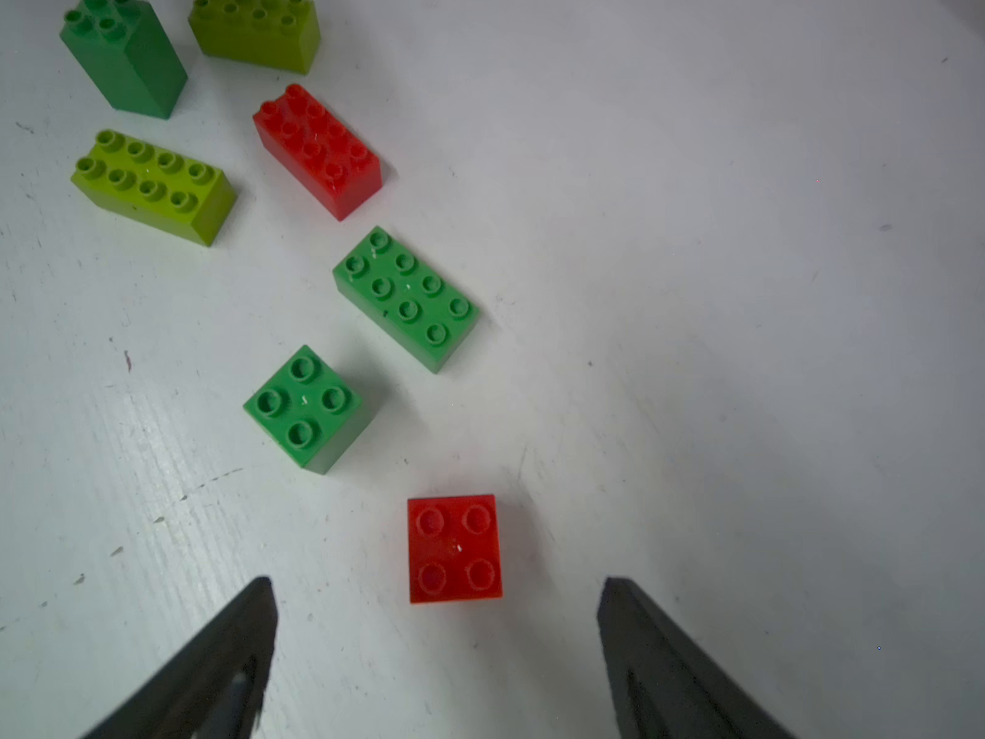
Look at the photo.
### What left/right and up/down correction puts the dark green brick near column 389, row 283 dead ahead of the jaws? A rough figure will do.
2 centimeters left, 4 centimeters up

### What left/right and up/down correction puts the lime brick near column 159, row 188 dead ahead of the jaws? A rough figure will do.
13 centimeters left, 7 centimeters up

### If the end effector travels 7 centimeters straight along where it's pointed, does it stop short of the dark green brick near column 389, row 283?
yes

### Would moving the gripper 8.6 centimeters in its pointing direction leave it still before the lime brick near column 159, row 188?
yes

